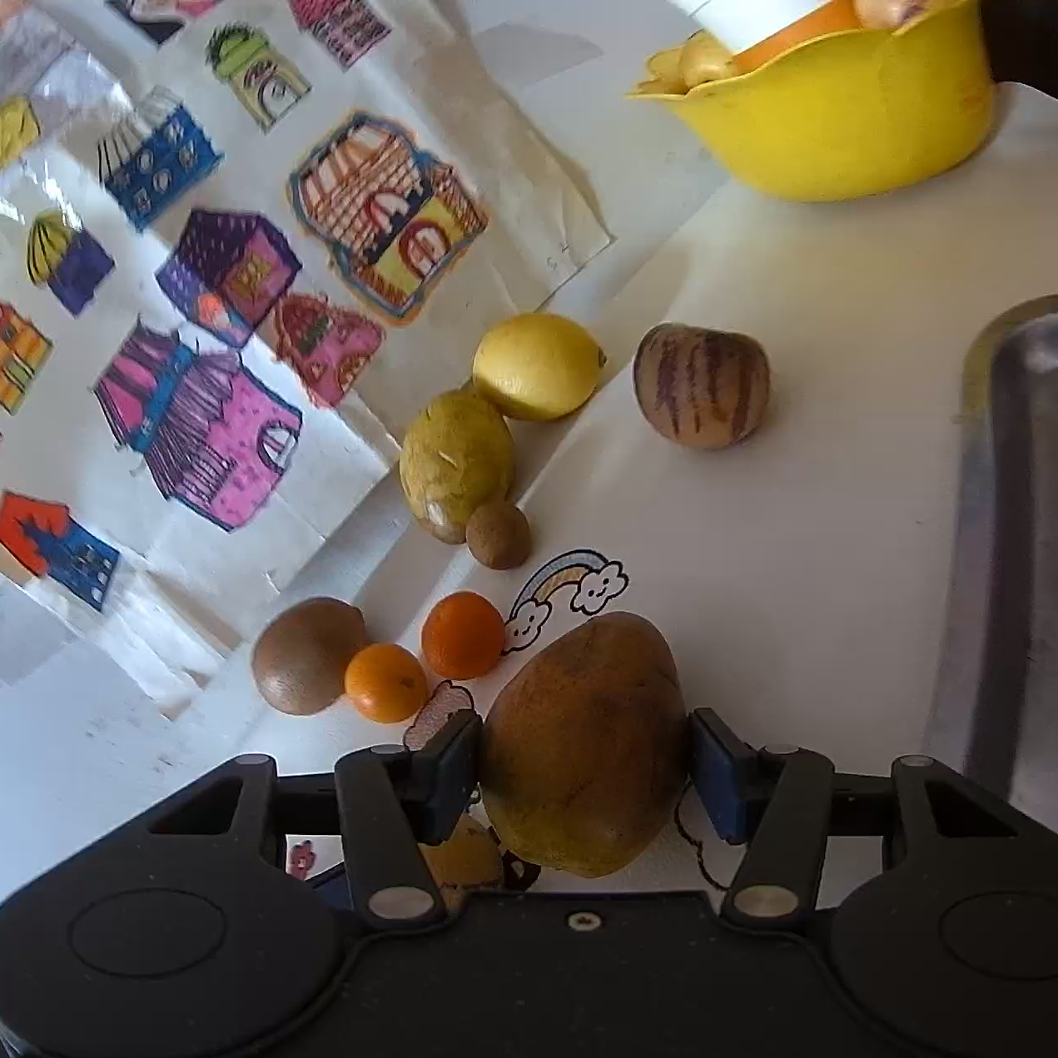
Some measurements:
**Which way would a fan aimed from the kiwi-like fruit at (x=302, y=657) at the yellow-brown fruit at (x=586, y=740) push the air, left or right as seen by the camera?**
right

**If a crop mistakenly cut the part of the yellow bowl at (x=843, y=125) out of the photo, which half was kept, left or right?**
left

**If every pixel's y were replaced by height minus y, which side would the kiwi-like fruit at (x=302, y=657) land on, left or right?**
left

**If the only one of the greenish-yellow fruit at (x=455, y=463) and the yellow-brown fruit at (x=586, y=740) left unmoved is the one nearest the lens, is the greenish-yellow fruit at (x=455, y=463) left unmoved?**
no

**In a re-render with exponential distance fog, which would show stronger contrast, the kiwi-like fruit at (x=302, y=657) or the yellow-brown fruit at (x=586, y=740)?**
the yellow-brown fruit

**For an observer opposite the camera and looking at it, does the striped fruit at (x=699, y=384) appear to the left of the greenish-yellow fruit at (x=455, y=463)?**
yes

